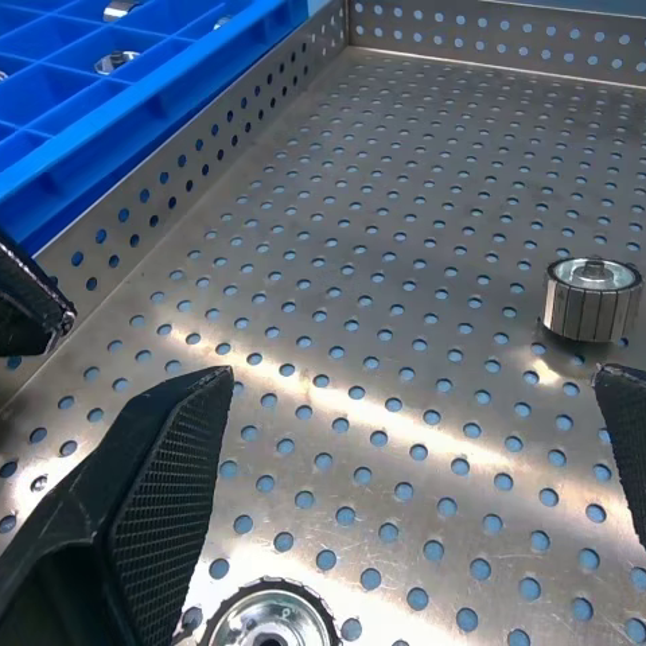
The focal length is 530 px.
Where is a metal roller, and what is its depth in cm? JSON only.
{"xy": [591, 292], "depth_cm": 22.0}
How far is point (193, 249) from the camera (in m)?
0.303
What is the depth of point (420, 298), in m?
0.270
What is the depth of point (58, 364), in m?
0.249
